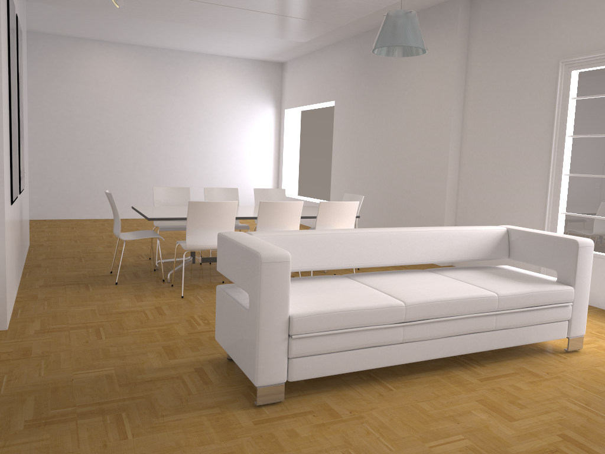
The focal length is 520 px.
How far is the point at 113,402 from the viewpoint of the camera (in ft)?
9.29

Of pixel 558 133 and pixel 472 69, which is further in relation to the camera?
pixel 472 69

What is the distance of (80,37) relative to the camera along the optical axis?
10018mm

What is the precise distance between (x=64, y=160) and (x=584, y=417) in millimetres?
9803

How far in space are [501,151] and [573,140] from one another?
936 mm

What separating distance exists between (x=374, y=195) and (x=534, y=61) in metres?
3.31

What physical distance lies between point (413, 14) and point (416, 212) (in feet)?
12.4

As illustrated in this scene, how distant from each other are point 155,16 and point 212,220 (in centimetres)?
412

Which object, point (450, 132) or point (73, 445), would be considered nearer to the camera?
point (73, 445)

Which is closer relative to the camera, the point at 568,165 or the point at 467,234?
the point at 467,234

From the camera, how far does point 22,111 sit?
5.64m

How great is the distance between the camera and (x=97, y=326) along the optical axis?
13.3ft

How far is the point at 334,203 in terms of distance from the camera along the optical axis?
215 inches

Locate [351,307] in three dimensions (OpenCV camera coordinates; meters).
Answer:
(0.28, 0.52, 3.00)

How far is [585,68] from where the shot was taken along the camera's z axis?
5.31 metres

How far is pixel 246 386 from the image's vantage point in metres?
3.09

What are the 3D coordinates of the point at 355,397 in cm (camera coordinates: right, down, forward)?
(30, 104, 300)

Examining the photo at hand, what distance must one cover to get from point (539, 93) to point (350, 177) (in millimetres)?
3885

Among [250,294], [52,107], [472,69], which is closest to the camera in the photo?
[250,294]

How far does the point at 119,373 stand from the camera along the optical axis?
320 centimetres

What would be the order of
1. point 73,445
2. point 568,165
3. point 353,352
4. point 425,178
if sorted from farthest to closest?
point 425,178, point 568,165, point 353,352, point 73,445

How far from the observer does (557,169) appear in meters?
5.62

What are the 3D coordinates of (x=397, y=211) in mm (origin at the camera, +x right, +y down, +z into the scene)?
(1437, -71, 7941)
